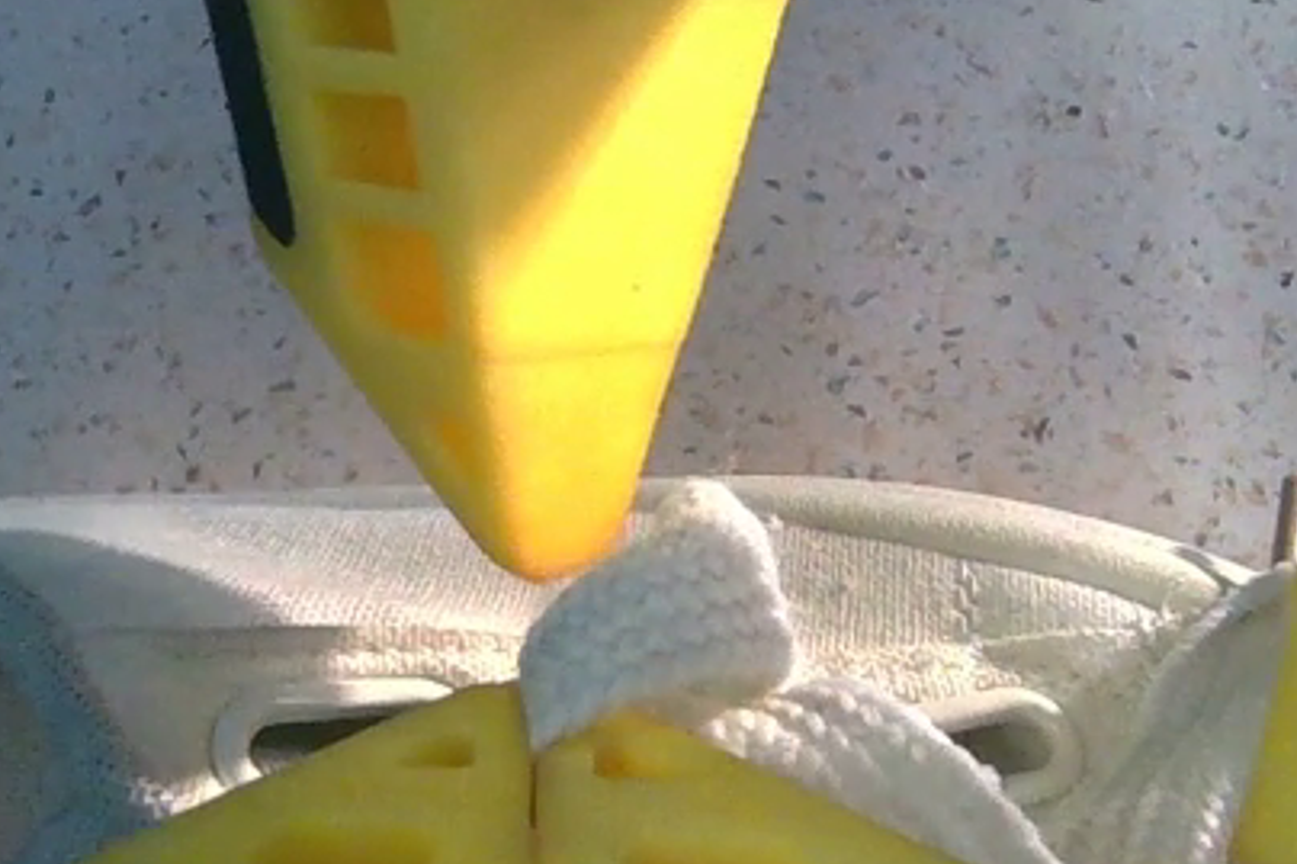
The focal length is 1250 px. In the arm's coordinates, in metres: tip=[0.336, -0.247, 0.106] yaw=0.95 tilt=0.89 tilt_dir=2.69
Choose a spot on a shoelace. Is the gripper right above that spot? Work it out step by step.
Shoelace: at (672, 634)
Going straight down, the gripper lands at: (673, 807)
Error right in the image ≈ 0.012 m
Error up in the image ≈ 0.009 m
Image right, in the arm's axes = (cos(yaw), sin(yaw)) = (cos(0.95), sin(0.95)) = (0.582, 0.813)
Image up, in the arm's axes = (-sin(yaw), cos(yaw)) = (-0.813, 0.582)
Move = error right × image right + error up × image up = 0.012 × (0.582, 0.813) + 0.009 × (-0.813, 0.582) = (0.000, 0.015) m
Target = tip + move = (0.336, -0.247) + (0.000, 0.015) = (0.336, -0.232) m
Distance to move = √(0.000² + 0.015²) = 0.015 m
Lined up (within 0.02 m)? 0.015 < 0.02, so yes
